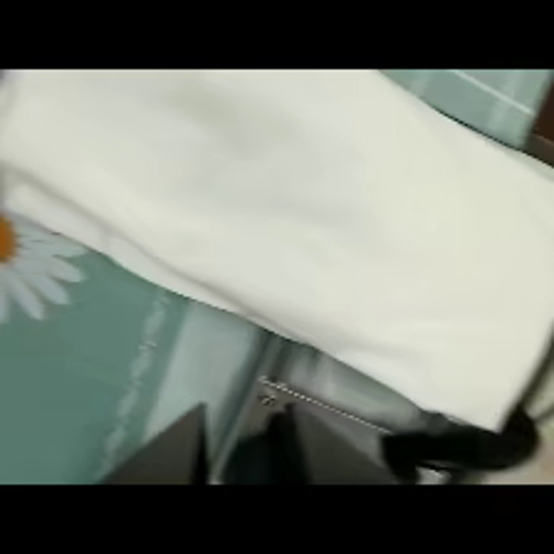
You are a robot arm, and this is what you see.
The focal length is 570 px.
> Does the spot at pixel x=60, y=382 fall at a range of less than 20 cm from the camera? Return a boolean.
false
> Am I right that the spot at pixel x=35, y=119 is closer to the camera than the spot at pixel x=80, y=406, or not? Return a boolean.
true
> Depth check: is the spot at pixel x=18, y=85 in front of the spot at pixel x=30, y=451 from the camera's point of view? Return a boolean.
true
> Range to the spot at pixel x=446, y=176? Reply in plain English.
The camera is separated from the spot at pixel x=446, y=176 by 37.9 cm.
